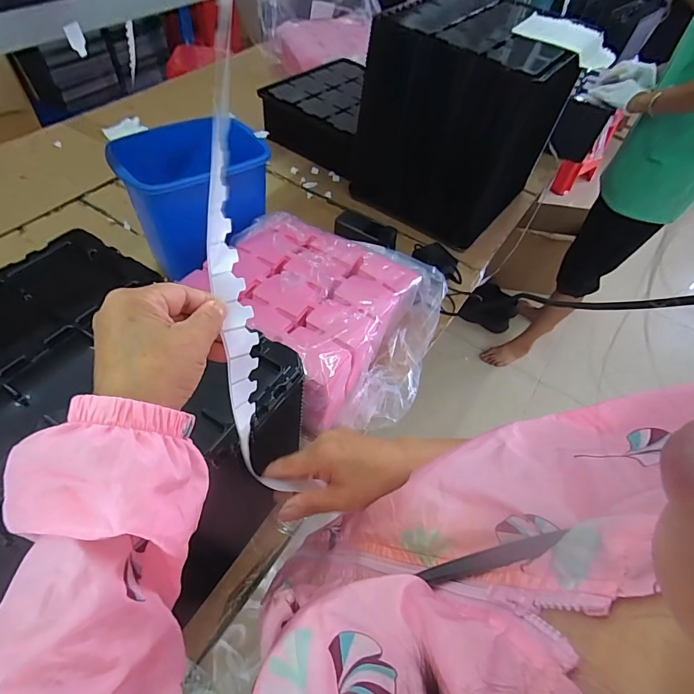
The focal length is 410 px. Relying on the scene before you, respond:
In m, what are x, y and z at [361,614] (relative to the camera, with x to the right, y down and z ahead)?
(0.008, 0.140, 0.198)

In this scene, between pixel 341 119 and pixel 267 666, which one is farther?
pixel 341 119

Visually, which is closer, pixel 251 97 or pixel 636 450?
pixel 636 450

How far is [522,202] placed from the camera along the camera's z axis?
115.1 cm

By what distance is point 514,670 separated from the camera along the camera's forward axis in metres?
0.134

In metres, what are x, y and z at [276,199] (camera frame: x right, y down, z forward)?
(-0.183, -0.373, 1.094)

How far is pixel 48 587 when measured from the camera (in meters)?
0.169

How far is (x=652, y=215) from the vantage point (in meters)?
1.307

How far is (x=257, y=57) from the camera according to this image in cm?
147.1

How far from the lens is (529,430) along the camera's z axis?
0.911 ft

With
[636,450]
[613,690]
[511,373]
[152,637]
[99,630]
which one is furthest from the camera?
[511,373]

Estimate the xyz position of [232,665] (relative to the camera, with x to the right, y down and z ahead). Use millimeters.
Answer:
(-310, 868, 1007)

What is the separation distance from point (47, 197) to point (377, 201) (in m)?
0.902

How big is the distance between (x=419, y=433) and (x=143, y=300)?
1.568 metres

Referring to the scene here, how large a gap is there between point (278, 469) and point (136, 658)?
0.174 metres

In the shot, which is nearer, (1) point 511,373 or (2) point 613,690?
(2) point 613,690

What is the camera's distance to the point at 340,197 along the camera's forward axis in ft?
3.576

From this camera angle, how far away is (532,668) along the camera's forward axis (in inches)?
5.22

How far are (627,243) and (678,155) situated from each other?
0.323 meters

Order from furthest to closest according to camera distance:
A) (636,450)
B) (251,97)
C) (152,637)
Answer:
(251,97) > (636,450) > (152,637)

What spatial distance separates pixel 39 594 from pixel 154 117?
1.557m

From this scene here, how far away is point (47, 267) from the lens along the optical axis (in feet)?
1.485

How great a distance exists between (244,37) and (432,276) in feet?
4.442
